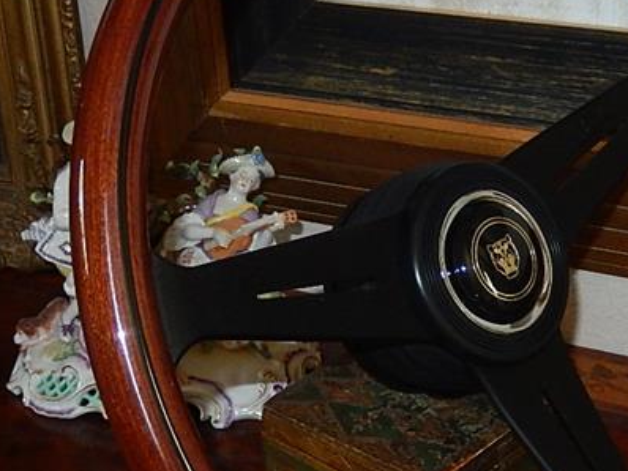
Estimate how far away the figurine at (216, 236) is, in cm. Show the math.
Edge pixels: (221, 159), (259, 419)
Actual size ~ 14.4 cm
Size in pixels = sqrt((259 - 221)**2 + (419 - 159)**2) = 263 px
Focal length ~ 1180 px
Depth = focal length * actual size / size in pixels = 1180 * 14.4 / 263 = 64.6 cm
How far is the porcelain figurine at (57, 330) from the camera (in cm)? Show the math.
Edge pixels: (66, 161), (99, 415)
Actual size ~ 14.1 cm
Size in pixels = sqrt((99 - 66)**2 + (415 - 161)**2) = 256 px
Depth = focal length * actual size / size in pixels = 1180 * 14.1 / 256 = 65.0 cm
